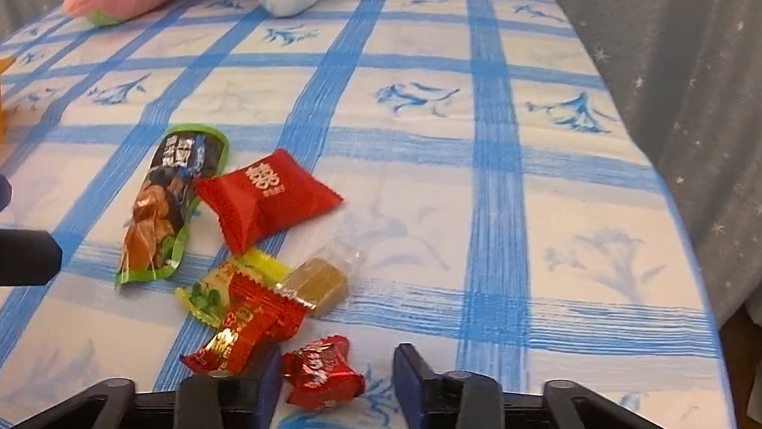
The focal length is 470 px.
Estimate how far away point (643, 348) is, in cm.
16.9
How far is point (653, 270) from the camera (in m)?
0.196
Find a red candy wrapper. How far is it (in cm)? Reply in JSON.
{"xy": [267, 196], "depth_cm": 22.0}
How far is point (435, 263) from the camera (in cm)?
21.3
